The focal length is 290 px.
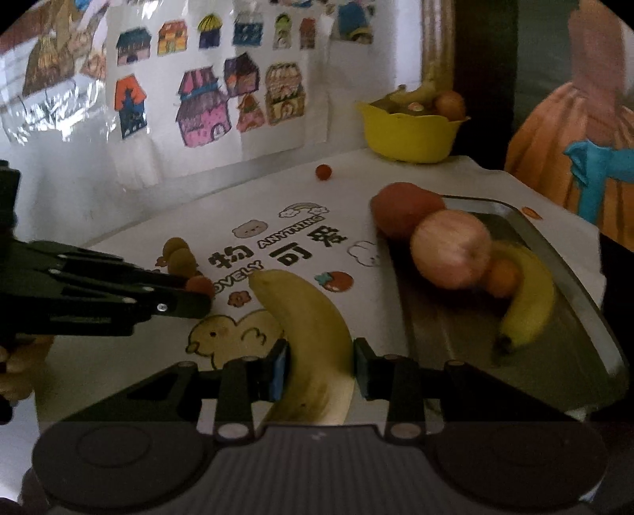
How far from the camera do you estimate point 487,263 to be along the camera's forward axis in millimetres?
208

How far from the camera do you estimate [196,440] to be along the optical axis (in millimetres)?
48

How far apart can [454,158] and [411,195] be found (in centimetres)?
39.5

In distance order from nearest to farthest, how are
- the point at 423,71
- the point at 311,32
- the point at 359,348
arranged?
the point at 359,348, the point at 311,32, the point at 423,71

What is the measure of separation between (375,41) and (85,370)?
0.711 m

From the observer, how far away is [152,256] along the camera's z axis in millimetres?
282

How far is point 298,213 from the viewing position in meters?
0.347

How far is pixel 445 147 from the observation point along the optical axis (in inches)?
18.16

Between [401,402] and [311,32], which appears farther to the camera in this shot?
[311,32]

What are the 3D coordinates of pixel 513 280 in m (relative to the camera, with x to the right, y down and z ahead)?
(0.156, 0.005, 0.199)

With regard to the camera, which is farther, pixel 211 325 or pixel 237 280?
pixel 237 280

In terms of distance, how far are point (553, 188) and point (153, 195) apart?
2.910ft

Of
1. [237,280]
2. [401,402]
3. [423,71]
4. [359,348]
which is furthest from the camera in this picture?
[423,71]

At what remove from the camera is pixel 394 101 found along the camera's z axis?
46.5 cm

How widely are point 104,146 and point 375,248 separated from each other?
35.2cm

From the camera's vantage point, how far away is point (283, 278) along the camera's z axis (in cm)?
16.3

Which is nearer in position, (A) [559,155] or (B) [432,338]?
(B) [432,338]

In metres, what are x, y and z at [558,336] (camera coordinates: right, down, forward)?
(0.192, 0.050, 0.174)

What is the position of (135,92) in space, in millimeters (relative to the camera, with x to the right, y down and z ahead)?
(-230, -228, 262)

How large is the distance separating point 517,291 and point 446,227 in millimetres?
78

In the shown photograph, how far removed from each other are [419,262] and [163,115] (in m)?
0.354

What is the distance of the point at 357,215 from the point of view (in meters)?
0.340

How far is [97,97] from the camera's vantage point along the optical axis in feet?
0.752
